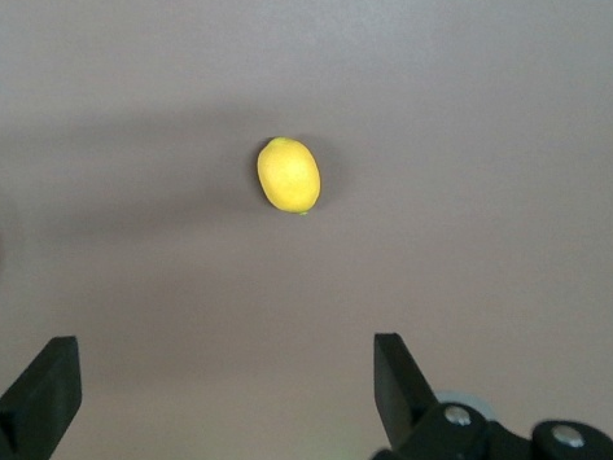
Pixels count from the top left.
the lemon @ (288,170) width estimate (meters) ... 0.065
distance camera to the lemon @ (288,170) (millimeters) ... 526
